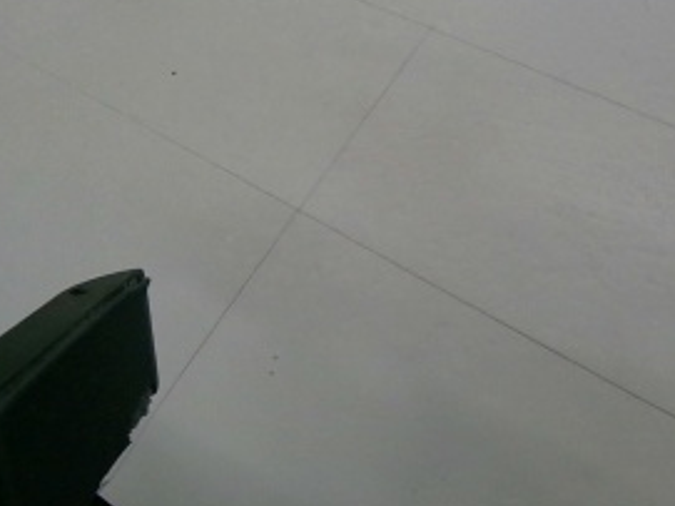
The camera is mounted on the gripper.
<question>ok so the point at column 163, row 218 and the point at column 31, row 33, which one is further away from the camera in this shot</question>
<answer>the point at column 31, row 33</answer>
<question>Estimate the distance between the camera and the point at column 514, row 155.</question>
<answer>18.9 cm</answer>
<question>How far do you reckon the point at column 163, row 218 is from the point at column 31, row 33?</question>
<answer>11.7 cm</answer>
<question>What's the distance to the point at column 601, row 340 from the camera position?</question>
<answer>16.2 cm</answer>
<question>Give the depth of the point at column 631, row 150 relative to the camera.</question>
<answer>18.3 cm</answer>
